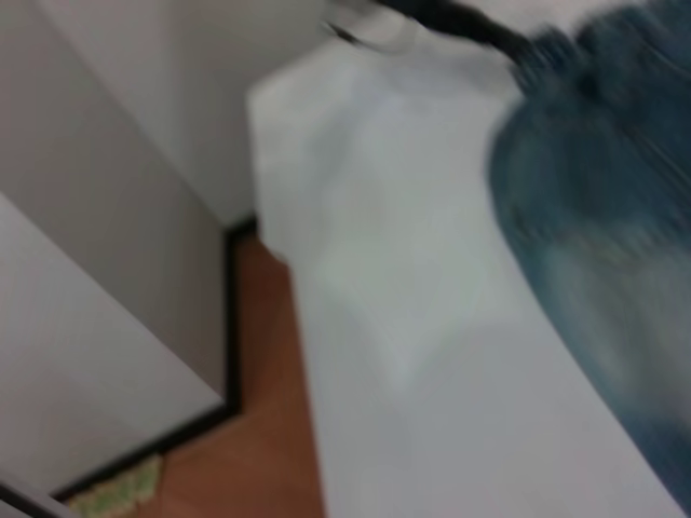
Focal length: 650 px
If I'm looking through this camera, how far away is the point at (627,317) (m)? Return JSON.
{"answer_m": 0.324}

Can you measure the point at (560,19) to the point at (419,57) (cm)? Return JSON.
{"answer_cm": 14.1}

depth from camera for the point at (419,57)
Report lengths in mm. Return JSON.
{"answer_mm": 655}

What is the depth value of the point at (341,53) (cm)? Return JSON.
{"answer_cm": 76.3}

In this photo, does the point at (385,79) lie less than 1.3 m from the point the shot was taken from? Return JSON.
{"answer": true}

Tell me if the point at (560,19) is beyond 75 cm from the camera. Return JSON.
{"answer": false}

